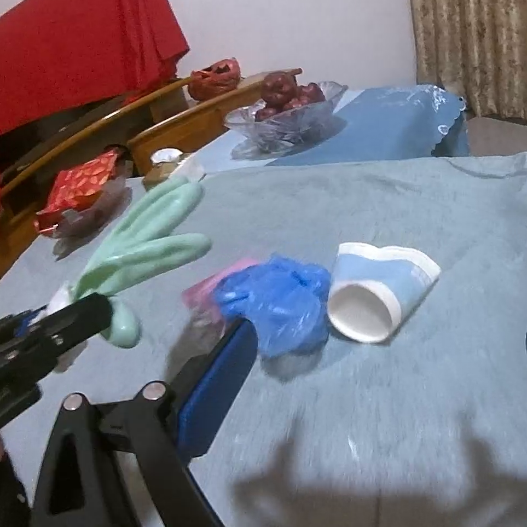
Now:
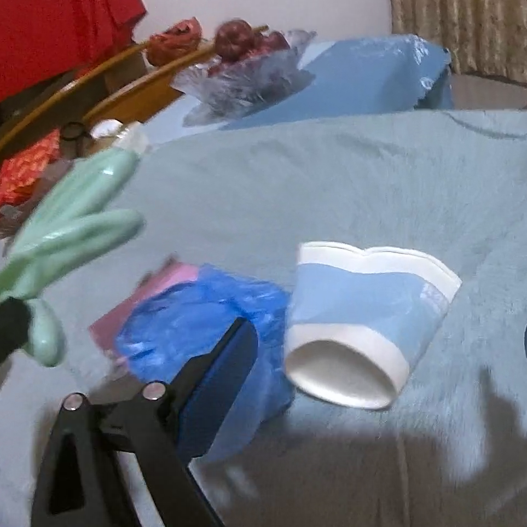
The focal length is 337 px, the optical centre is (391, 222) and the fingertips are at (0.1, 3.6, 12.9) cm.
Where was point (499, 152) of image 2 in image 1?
[482, 188]
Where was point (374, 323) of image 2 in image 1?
[384, 281]
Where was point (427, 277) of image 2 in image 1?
[417, 263]
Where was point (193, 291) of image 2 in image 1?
[267, 267]
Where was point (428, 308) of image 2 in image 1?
[416, 280]
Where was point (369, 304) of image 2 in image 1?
[380, 273]
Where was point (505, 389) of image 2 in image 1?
[465, 340]
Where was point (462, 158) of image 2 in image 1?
[454, 192]
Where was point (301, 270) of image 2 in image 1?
[339, 257]
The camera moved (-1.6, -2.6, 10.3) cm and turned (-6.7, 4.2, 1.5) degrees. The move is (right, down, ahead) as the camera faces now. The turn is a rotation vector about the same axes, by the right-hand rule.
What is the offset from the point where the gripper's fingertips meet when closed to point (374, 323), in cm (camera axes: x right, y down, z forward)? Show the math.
In image 1: (384, 281)
Lens distortion: small
Corrected for the turn = (384, 281) rotated by (6.7, -4.2, -1.5) degrees = (360, 242)
Parallax in y = 242 - 323 = -81 px
Pixels from centre = 242 - 222 = 20 px
Depth = (focal length * move down - pixels from centre * move ahead) / parallax = (337 * (-2.6) - 20 * 10.3) / (-81) = (-876.2 - 206) / (-81) = -1082.2 / (-81) = 13.4 cm
Right of the camera = (x - centre x) * depth / focal length = (374 - 391) * 13.4 / 337 = -0.7 cm
Down from the camera = (y - centre y) * depth / focal length = (323 - 222) * 13.4 / 337 = 4.0 cm
Offset = (right, down, depth) - fingertips = (-0.7, 4.0, 13.4) - (0.1, 3.6, 12.9) = (-0.8, 0.4, 0.5) cm
Would the fingertips close on that exact spot? yes
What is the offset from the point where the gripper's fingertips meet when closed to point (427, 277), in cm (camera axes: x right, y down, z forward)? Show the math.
In image 1: (417, 263)
Lens distortion: small
Corrected for the turn = (417, 263) rotated by (6.7, -4.2, -1.5) degrees = (393, 223)
Parallax in y = 223 - 277 = -54 px
Pixels from centre = 223 - 222 = 1 px
Depth = (focal length * move down - pixels from centre * move ahead) / parallax = (337 * (-2.6) - 1 * 10.3) / (-54) = (-876.2 - 10.3) / (-54) = -886.5 / (-54) = 16.4 cm
Right of the camera = (x - centre x) * depth / focal length = (427 - 391) * 16.4 / 337 = 1.8 cm
Down from the camera = (y - centre y) * depth / focal length = (277 - 222) * 16.4 / 337 = 2.7 cm
Offset = (right, down, depth) - fingertips = (1.8, 2.7, 16.4) - (0.1, 3.6, 12.9) = (1.7, -0.9, 3.5) cm
Would the fingertips close on that exact spot? no
